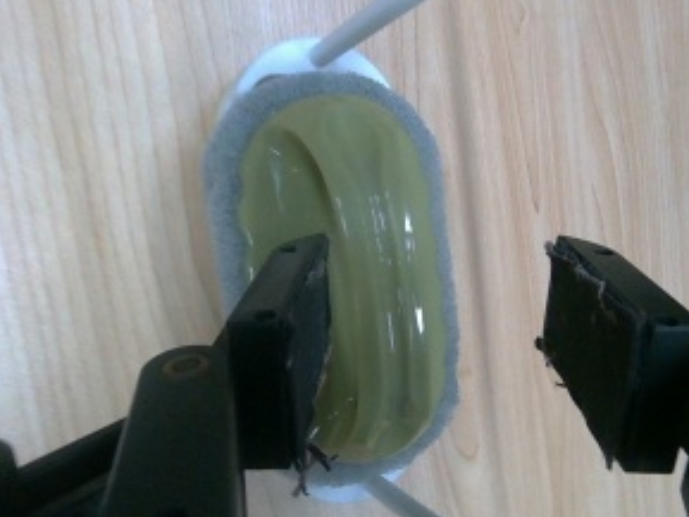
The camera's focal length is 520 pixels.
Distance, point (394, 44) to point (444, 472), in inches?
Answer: 7.8 in.
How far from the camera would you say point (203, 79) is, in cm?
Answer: 18.8 cm.
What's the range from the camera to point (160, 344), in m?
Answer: 0.185 m.
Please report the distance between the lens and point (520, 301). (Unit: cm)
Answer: 26.1 cm.
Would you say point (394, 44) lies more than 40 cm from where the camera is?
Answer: No.
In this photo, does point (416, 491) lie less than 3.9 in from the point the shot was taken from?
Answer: No.
